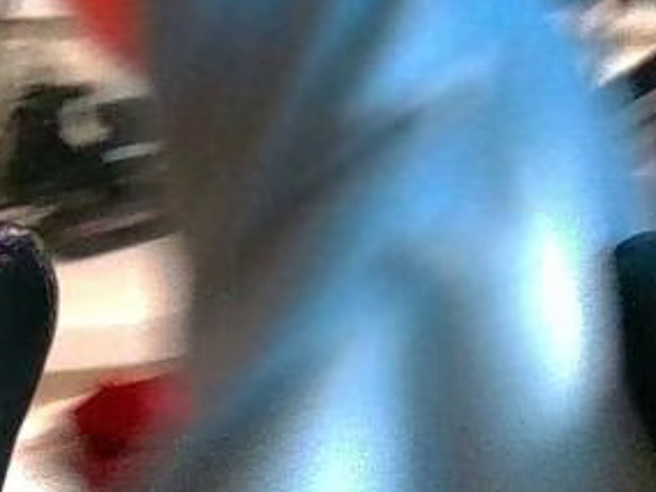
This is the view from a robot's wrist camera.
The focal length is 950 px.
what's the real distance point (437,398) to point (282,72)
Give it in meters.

0.04 m

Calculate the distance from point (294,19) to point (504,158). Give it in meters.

0.03 m

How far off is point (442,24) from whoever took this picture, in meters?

0.10 m

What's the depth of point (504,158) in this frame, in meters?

0.10 m

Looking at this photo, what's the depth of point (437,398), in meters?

0.08 m

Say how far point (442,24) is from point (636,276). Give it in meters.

0.03 m

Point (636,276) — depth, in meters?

0.09 m

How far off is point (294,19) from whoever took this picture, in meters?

0.10 m

